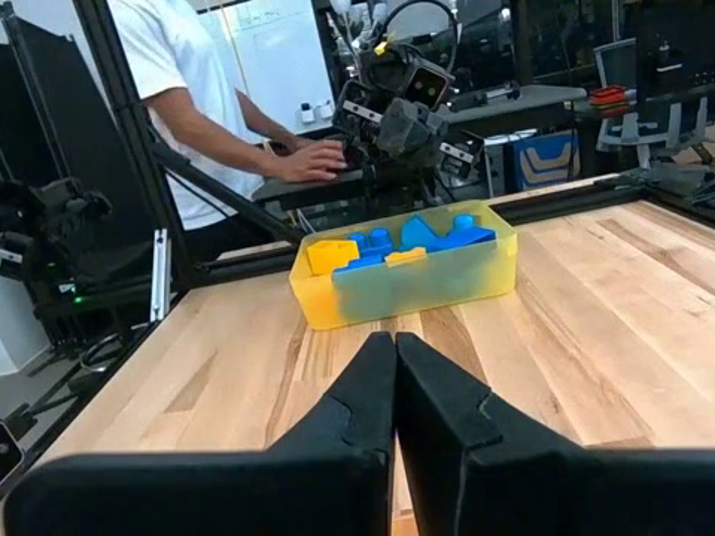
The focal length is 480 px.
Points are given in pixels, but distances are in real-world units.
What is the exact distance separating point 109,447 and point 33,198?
1.620ft

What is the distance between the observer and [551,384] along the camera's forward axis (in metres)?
0.380

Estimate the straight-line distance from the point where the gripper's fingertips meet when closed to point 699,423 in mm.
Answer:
303

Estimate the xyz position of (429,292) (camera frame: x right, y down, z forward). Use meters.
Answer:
(0.079, 0.027, 0.536)

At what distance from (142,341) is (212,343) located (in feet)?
0.405

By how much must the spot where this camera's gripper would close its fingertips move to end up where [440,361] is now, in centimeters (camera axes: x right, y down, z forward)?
(0.6, -0.2, -2.0)

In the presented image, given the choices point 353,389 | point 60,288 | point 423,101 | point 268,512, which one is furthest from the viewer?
point 60,288

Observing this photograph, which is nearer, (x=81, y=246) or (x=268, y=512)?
(x=268, y=512)

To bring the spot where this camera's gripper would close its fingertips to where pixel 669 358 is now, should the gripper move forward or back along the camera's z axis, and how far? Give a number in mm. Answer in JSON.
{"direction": "forward", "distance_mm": 269}

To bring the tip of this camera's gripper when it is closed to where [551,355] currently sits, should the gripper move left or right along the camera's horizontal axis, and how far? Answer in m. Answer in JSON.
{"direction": "right", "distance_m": 0.158}

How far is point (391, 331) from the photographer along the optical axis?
1.693ft

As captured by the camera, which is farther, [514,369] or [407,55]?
[407,55]

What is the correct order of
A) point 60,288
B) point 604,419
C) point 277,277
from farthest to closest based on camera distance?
point 60,288, point 277,277, point 604,419

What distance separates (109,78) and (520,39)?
1.197 metres

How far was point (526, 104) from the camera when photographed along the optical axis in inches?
42.09

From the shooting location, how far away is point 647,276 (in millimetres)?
509

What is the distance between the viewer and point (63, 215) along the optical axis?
76.3 centimetres

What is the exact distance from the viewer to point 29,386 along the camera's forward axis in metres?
2.615

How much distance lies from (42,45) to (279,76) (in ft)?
6.059

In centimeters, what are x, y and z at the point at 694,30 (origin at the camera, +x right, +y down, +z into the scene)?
(142.8, -100.7, 205.0)

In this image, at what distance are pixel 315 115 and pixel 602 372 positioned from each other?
12.100 ft

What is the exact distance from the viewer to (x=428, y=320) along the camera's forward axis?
522 mm

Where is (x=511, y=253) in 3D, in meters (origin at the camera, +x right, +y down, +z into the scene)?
(0.164, -0.015, 0.519)

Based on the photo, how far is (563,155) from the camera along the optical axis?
309.8cm

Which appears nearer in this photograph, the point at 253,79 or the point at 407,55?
the point at 407,55

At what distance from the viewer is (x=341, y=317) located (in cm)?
54.8

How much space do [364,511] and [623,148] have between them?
3.780m
